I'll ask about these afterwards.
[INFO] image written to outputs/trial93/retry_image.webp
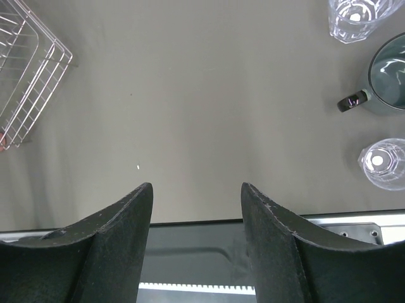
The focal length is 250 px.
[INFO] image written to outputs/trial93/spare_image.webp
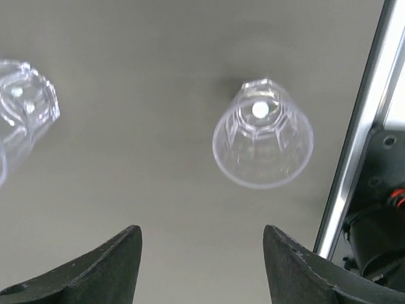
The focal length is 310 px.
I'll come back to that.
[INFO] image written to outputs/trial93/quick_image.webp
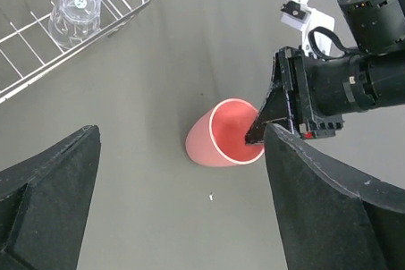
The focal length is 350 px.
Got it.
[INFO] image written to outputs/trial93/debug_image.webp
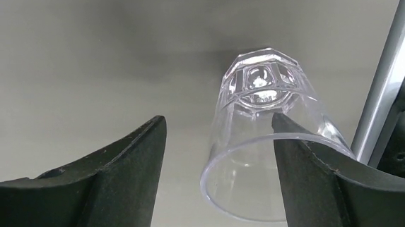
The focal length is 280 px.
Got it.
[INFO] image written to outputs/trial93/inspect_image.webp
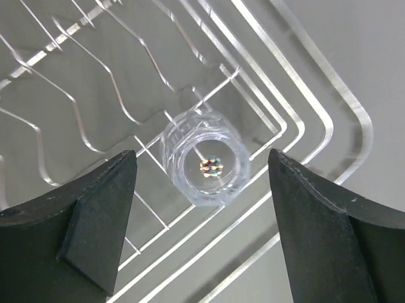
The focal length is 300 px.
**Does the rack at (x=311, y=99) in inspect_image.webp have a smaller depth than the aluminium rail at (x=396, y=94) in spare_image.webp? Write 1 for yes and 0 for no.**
0

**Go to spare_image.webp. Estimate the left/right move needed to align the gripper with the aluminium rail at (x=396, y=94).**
right: 5.9 in

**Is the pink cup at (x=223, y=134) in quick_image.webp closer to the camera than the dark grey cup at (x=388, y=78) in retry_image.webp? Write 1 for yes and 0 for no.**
0

